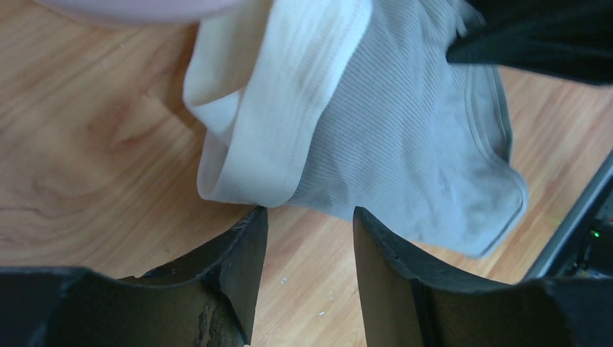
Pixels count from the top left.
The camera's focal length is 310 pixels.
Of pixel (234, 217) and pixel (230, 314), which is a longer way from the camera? pixel (234, 217)
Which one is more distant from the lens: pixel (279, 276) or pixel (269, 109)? pixel (279, 276)
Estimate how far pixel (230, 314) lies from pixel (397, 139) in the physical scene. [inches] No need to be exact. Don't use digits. five inches
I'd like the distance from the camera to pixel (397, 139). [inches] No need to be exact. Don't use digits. six inches
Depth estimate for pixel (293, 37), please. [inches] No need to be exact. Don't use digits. five inches
